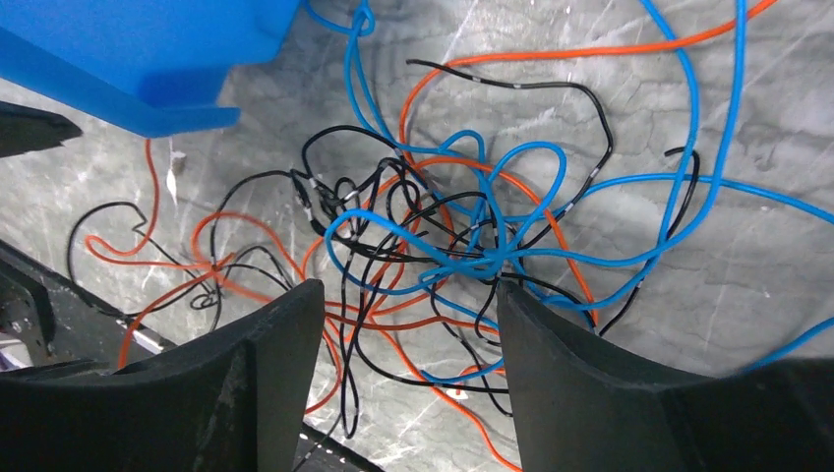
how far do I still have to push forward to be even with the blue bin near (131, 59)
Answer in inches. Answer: 0.9in
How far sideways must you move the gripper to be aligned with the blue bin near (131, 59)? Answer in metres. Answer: 0.071m left
